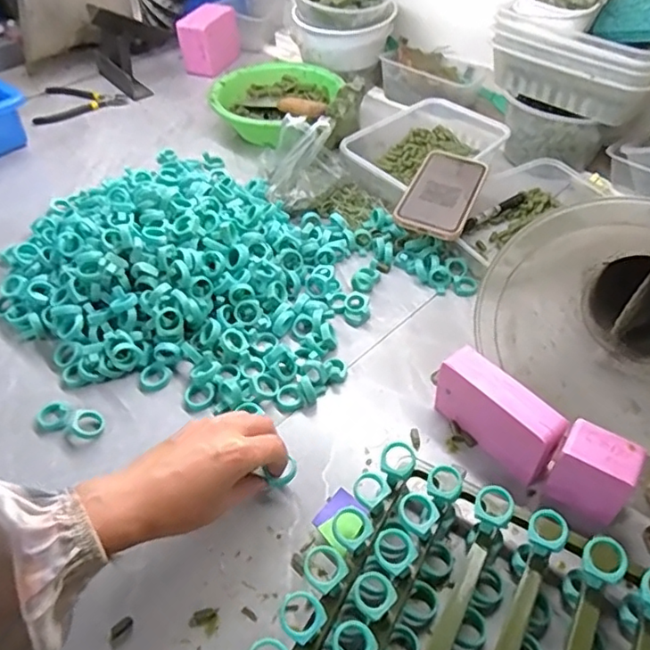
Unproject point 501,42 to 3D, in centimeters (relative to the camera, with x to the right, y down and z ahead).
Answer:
(23.2, -37.1, 74.7)

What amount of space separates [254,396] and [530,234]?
0.931 ft

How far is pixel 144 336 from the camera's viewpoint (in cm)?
58.5

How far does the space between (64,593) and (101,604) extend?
9.0cm

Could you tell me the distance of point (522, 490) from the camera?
0.485 m

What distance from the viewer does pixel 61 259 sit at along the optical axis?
24.95 inches

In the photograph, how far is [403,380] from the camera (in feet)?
1.859

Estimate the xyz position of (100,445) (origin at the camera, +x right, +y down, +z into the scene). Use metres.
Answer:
(-0.203, 0.109, 0.524)

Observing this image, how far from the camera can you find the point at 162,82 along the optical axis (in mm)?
1037

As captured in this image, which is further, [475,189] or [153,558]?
[475,189]

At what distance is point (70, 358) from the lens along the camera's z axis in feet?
1.916

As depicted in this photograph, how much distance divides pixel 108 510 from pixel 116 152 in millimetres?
651

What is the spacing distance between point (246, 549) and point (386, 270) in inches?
13.77

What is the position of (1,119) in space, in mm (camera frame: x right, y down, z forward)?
(-468, -298, 831)

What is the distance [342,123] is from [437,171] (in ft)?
0.506

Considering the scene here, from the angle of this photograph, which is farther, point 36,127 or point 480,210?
point 36,127

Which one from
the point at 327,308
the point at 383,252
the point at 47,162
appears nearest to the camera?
the point at 327,308

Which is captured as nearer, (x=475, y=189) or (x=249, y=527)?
(x=249, y=527)

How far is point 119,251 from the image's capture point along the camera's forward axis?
0.592 meters

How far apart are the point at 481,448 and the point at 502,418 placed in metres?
0.050

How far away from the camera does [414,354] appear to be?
1.939ft

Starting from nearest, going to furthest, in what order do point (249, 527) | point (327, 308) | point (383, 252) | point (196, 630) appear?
point (196, 630) → point (249, 527) → point (327, 308) → point (383, 252)

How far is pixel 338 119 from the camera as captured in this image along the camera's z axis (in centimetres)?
76.1
